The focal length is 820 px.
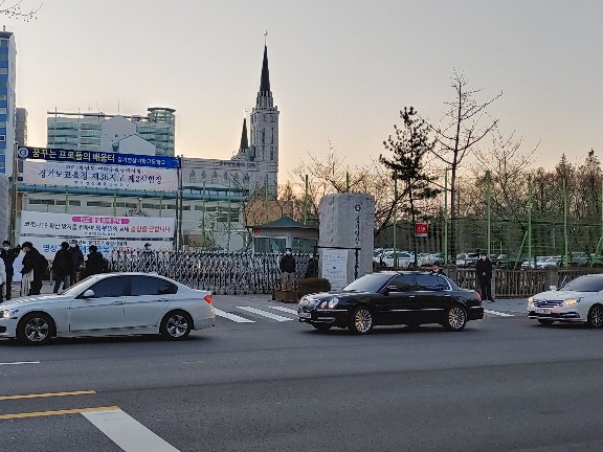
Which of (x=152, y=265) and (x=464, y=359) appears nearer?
(x=464, y=359)

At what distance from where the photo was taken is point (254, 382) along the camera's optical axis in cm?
1091

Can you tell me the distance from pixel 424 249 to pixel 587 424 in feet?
77.5

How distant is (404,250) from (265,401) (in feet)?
84.1

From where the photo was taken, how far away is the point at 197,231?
49.5 m

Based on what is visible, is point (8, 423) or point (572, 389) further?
point (572, 389)

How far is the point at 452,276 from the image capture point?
29278 millimetres

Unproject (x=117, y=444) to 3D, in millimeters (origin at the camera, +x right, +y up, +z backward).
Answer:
(-1600, -1900, -7127)

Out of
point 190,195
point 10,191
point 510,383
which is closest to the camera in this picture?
point 510,383

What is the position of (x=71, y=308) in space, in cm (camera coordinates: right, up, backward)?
(-428, -153, -1524)

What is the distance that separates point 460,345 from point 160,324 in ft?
19.3

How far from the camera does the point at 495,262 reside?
3326 cm

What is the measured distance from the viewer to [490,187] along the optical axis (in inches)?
1257

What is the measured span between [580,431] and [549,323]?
14.3 meters

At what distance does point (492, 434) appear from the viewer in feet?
26.3

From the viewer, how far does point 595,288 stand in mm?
21422

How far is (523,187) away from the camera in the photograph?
41154 mm

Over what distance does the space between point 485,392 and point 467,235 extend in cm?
2275

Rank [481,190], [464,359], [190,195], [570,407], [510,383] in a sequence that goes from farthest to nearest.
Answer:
[190,195]
[481,190]
[464,359]
[510,383]
[570,407]

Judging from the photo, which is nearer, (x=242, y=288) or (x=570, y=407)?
(x=570, y=407)

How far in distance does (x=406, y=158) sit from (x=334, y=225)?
1118 cm

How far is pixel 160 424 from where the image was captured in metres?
8.01

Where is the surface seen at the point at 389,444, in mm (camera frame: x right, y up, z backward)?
(801, -1980, -7505)
